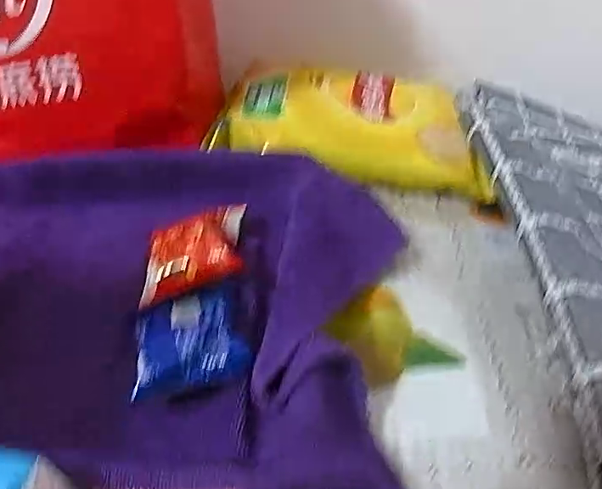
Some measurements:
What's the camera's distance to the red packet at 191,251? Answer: 25.0 cm.
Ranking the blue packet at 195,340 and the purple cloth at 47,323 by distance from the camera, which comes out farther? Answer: The purple cloth.
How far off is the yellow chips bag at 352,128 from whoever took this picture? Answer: 33.2 cm.
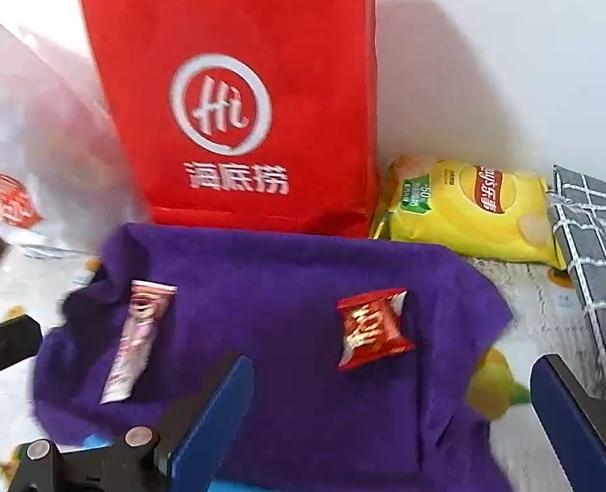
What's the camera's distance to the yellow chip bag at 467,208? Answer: 33.0 cm.
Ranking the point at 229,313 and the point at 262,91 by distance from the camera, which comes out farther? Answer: The point at 229,313.
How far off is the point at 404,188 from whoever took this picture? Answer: 34.6 cm.
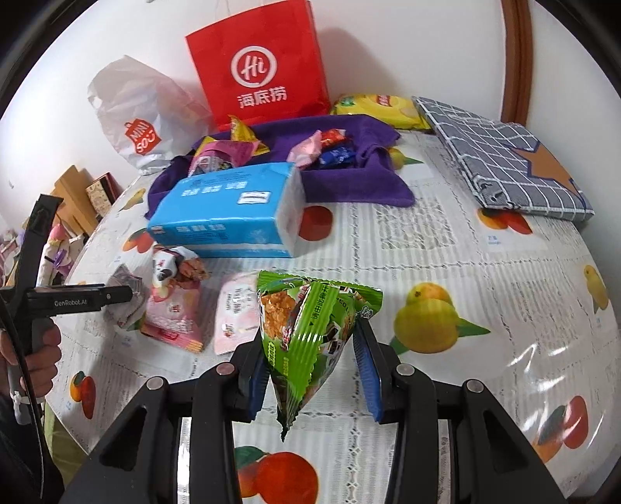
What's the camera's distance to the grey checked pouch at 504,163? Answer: 24.8 cm.
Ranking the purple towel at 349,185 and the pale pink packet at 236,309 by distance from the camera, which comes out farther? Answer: The purple towel.
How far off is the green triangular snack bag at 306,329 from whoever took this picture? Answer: 8.2 cm.
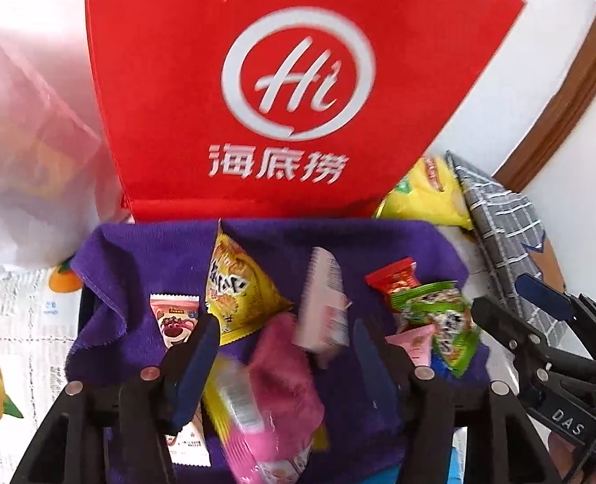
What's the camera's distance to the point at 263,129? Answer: 15.6 cm.
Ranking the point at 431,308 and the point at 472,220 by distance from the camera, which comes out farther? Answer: The point at 472,220.
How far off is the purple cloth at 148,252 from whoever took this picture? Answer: 19.9 cm.
